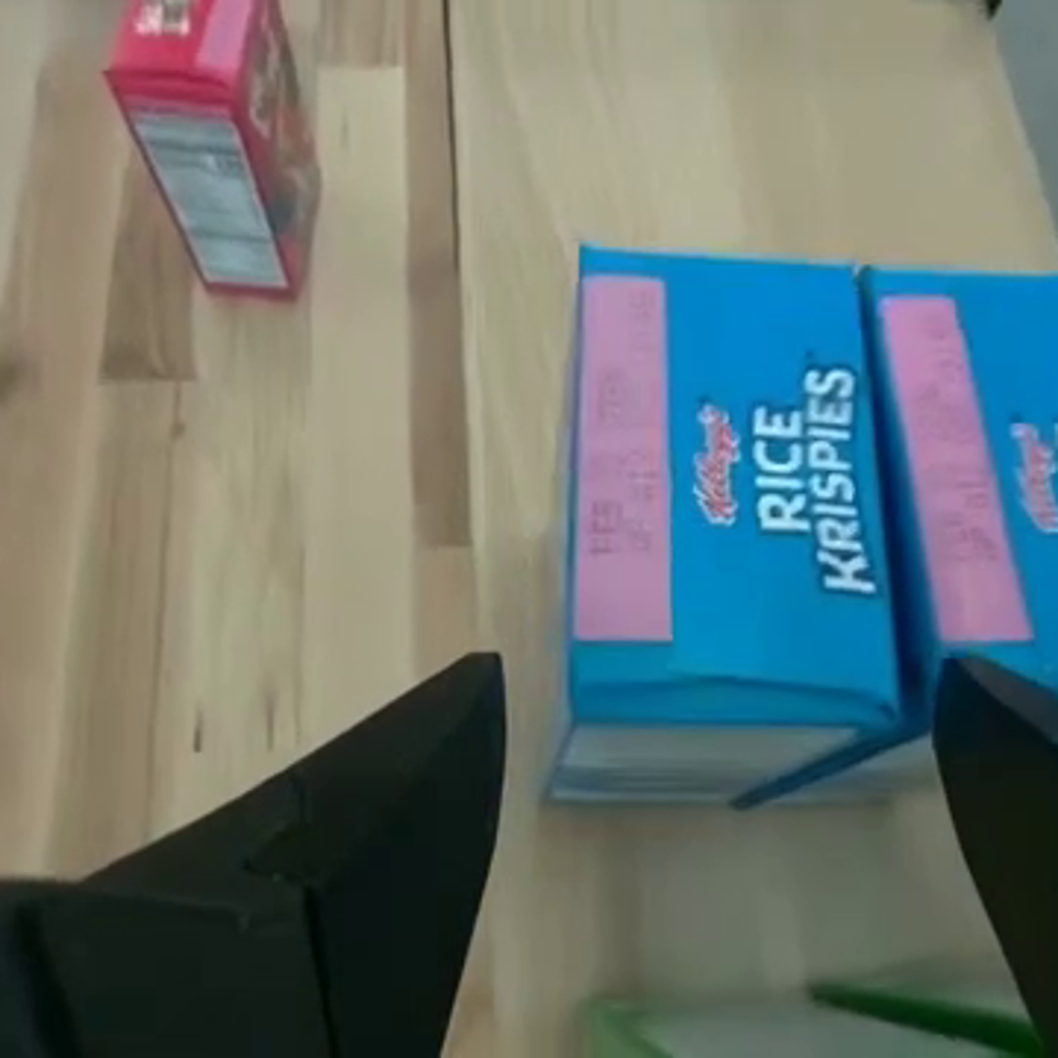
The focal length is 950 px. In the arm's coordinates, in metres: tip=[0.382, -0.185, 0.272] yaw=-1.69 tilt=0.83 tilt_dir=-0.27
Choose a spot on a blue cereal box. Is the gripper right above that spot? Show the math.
Blue cereal box: at (727, 548)
Spot straight below the gripper: (712, 717)
Error right in the picture ≈ 0.001 m
Error up in the picture ≈ 0.021 m
Picture right, in the arm's axes = (cos(yaw), sin(yaw)) = (cos(-1.69), sin(-1.69)) = (-0.119, -0.993)
Picture up, in the arm's axes = (-sin(yaw), cos(yaw)) = (0.993, -0.119)
Move = error right · picture right + error up · picture up = 0.001 · (-0.119, -0.993) + 0.021 · (0.993, -0.119) = (0.021, -0.003) m
New position = tip + move = (0.382, -0.185) + (0.021, -0.003) = (0.403, -0.188) m
Length of the move = √(0.021² + (-0.003)²) = 0.021 m
Lined up (within 0.02 m)? 0.021 ≥ 0.02, so no
